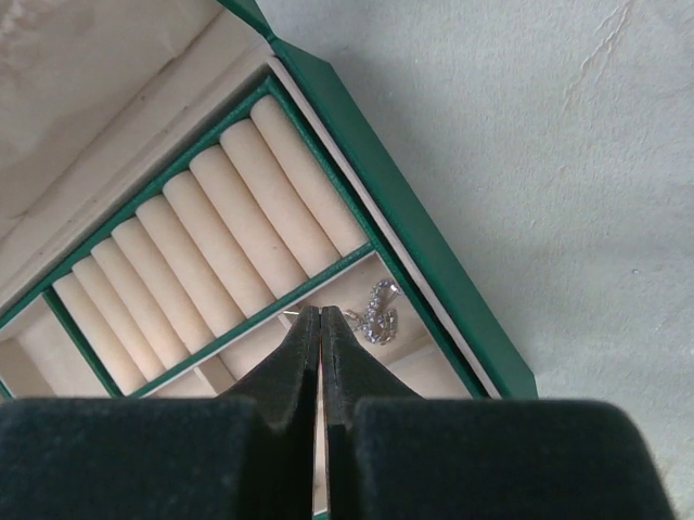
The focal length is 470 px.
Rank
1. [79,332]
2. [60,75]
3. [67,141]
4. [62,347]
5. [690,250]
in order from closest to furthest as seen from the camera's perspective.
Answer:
[60,75] → [67,141] → [690,250] → [79,332] → [62,347]

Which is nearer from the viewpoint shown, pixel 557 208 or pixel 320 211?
pixel 320 211

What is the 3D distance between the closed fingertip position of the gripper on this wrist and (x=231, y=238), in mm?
55

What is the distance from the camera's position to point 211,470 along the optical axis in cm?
3.0

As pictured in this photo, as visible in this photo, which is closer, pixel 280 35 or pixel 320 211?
pixel 320 211

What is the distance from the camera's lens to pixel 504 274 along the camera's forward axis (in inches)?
8.28

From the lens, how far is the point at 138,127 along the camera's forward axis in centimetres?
17.3

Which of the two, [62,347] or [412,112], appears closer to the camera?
[412,112]

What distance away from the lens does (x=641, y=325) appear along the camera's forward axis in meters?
0.201

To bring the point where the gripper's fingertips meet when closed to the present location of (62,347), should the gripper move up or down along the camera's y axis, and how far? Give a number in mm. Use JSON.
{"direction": "down", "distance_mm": 28}

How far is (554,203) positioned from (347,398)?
0.509ft

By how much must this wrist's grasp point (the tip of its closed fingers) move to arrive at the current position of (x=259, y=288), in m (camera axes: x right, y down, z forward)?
(-0.026, -0.006, 0.033)

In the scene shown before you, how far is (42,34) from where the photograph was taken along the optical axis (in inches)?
5.14

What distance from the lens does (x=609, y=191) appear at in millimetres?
192

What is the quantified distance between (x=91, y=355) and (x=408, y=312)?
146 millimetres

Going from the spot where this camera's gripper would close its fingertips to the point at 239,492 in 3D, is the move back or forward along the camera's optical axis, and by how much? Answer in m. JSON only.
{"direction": "back", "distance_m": 0.118}

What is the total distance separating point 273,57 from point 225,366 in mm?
130

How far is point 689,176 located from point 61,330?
291mm

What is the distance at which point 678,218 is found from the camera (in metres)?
0.188

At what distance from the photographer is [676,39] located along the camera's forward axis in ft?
0.575

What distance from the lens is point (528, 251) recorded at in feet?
0.674

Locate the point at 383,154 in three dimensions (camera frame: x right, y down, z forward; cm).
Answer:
(1.5, -4.5, 20.2)

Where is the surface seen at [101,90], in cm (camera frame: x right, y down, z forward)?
(-8.4, -5.8, 15.7)

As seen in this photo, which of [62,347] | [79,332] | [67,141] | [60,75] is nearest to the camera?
[60,75]

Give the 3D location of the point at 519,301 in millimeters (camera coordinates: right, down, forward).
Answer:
(76, 18, 211)

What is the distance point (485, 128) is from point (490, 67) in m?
0.024
